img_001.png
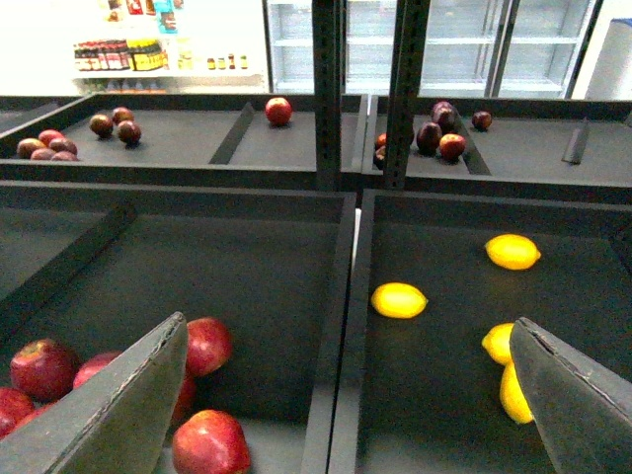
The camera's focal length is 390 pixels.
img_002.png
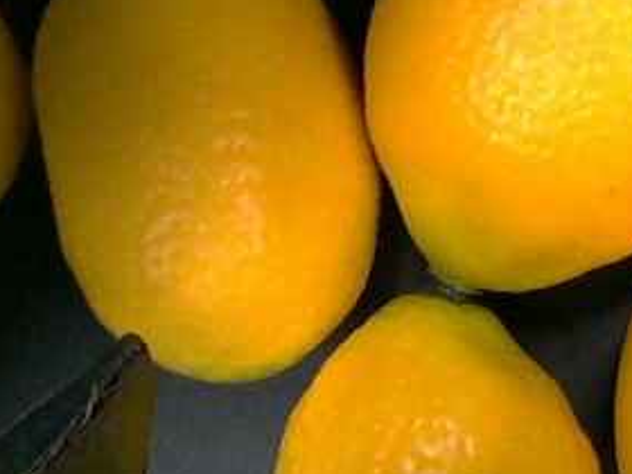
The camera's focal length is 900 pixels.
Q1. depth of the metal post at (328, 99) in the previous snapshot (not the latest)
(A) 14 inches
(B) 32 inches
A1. (B) 32 inches

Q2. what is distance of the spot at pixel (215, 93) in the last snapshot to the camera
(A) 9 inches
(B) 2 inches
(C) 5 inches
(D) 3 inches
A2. (C) 5 inches

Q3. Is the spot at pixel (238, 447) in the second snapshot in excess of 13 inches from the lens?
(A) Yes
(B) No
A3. (B) No

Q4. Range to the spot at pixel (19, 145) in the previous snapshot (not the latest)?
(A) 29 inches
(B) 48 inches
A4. (B) 48 inches

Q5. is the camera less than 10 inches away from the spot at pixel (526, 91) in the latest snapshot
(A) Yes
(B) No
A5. (A) Yes

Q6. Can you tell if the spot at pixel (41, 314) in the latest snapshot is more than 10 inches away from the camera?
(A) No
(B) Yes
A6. (A) No

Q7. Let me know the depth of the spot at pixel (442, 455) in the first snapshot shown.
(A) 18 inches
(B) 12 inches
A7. (A) 18 inches

